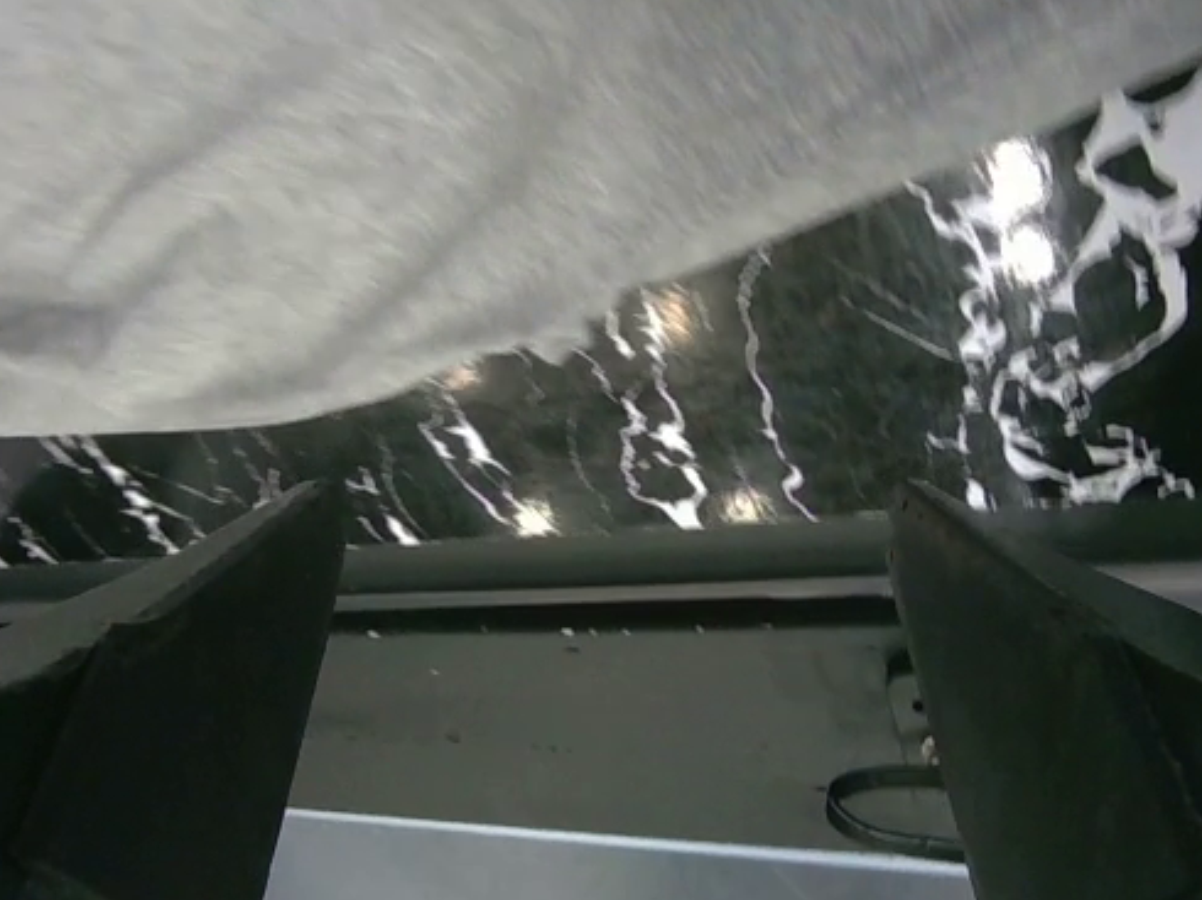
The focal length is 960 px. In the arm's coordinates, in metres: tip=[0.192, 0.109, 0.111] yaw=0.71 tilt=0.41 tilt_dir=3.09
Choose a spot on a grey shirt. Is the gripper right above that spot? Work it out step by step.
Grey shirt: pixel (442, 55)
Spot straight below the gripper: (742, 233)
Gap right in the image ≈ -0.075 m
Gap up in the image ≈ 0.037 m
Image right, in the arm's axes = (cos(yaw), sin(yaw)) = (cos(0.71), sin(0.71)) = (0.758, 0.652)
Image up, in the arm's axes = (-sin(yaw), cos(yaw)) = (-0.652, 0.758)
Move = gap right × image right + gap up × image up = -0.075 × (0.758, 0.652) + 0.037 × (-0.652, 0.758) = (-0.081, -0.021) m
New position = tip + move = (0.192, 0.109) + (-0.081, -0.021) = (0.111, 0.088) m
Distance to move = √((-0.081)² + (-0.021)²) = 0.084 m
Lined up (within 0.02 m)? 0.084 ≥ 0.02, so no
